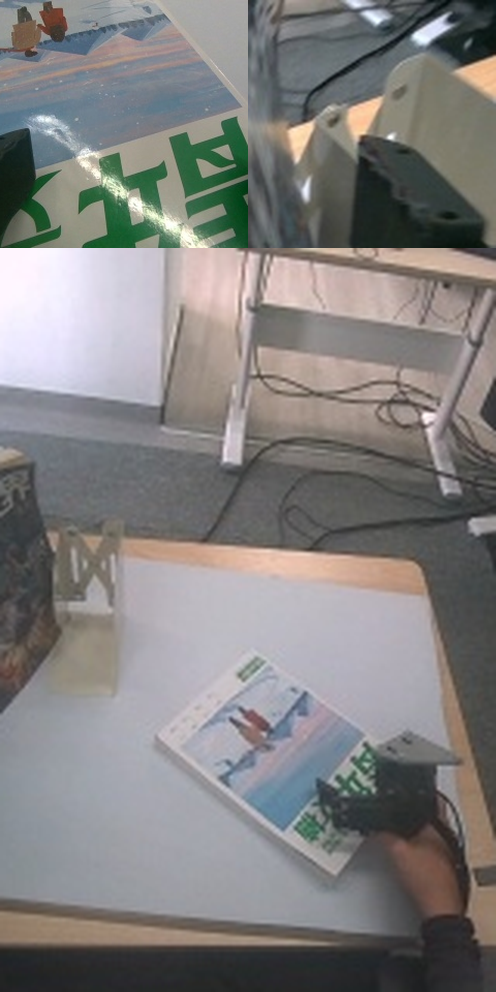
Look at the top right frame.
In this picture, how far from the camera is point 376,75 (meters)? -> 1.797 m.
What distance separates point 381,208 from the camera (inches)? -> 3.7 in.
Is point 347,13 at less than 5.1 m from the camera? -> Yes.
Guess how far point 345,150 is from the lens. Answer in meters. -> 0.296 m.
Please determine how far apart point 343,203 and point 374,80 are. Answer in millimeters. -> 1479 mm.
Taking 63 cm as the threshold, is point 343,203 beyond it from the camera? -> No.
